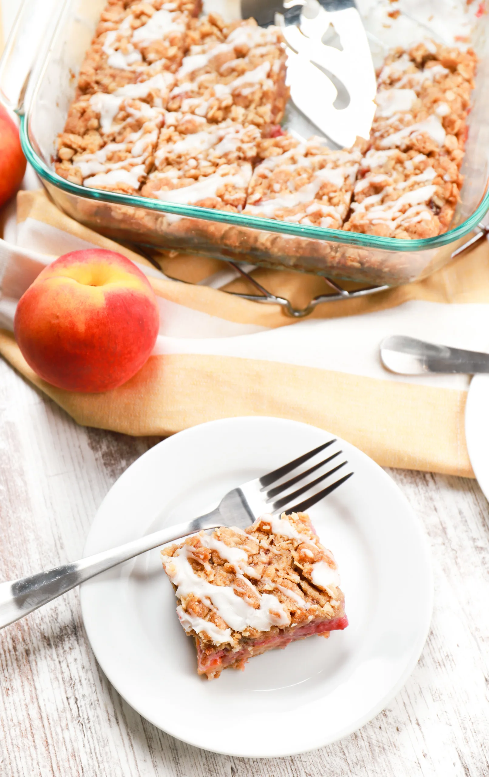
Where along the depth axis is the fork tines, counting from the camera? -> 0.516 meters
Quick one: depth of the surface at (105, 336)? -> 0.507 meters
So is the surface at (438, 158) further from the camera than 0.9 meters, would you say? -> no
Guess how far the cut streusel bar square @ (253, 589) is from the lens. -> 0.475 meters
please estimate depth for the white ceramic plate @ (273, 678) -> 0.489 meters
Based on this photo, what's the distance between the fork tines @ (305, 482) and the cut streusel bar square @ (253, 589)? -> 0.068 meters
What's the depth to the whole peach @ (87, 322)? -> 0.503 meters
